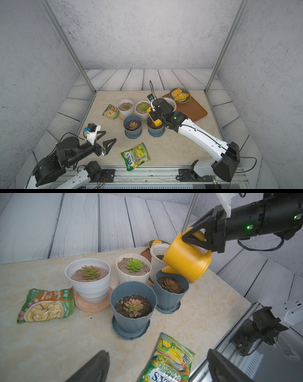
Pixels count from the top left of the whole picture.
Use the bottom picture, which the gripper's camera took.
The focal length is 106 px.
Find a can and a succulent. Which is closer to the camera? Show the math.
Can: pixel (187, 261), depth ~ 29.6 cm
Succulent: pixel (170, 284), depth ~ 41.7 cm
Compare the depths: 29.6 < 41.7
Answer: can
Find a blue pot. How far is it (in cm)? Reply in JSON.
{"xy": [170, 299], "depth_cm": 38.6}
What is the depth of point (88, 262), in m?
0.388
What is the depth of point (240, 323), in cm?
51.8
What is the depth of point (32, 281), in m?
0.409
